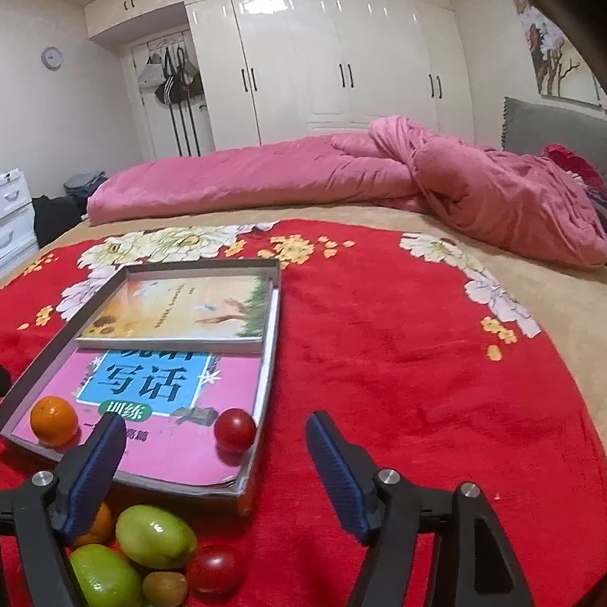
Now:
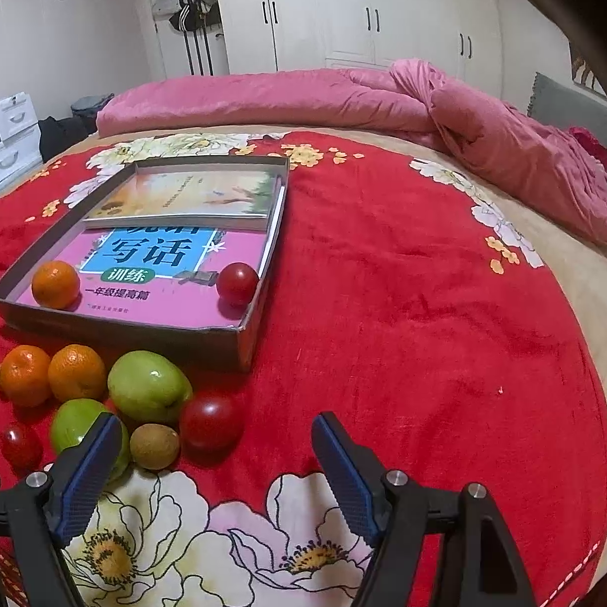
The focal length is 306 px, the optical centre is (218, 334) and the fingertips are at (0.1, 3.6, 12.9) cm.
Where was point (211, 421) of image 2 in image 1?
[216, 572]
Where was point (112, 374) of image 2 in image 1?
[119, 528]
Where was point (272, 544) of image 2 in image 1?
out of view
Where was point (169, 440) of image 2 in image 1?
[179, 584]
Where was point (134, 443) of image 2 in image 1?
[146, 586]
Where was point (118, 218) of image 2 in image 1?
[111, 340]
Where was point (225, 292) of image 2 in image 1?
[222, 440]
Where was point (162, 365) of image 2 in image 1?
[166, 522]
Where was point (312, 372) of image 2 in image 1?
[311, 516]
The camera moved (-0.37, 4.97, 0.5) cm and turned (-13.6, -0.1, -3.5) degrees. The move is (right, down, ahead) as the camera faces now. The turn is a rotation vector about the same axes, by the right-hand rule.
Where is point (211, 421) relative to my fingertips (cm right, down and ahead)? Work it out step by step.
Same point in image 1: (216, 572)
Lens distortion: too large to triangulate
Depth ≈ 14.3 cm
Right of the camera = (x - centre x) · depth / focal length = (211 - 218) · 14.3 / 306 = -0.3 cm
Down from the camera = (y - centre y) · depth / focal length = (421 - 334) · 14.3 / 306 = 4.1 cm
From the fingertips = (right, down, depth) - fingertips = (-0.3, 4.1, 14.3) - (0.1, 3.6, 12.9) = (-0.4, 0.5, 1.4) cm
Between the fingers? maybe
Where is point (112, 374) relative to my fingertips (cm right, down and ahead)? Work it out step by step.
Same point in image 1: (119, 528)
Lens distortion: too large to triangulate
Depth ≈ 16.5 cm
Right of the camera ≈ -6.0 cm
Down from the camera ≈ 2.3 cm
From the fingertips = (right, down, depth) - fingertips = (-6.0, 2.3, 16.5) - (0.1, 3.6, 12.9) = (-6.1, -1.3, 3.6) cm
Between the fingers? no
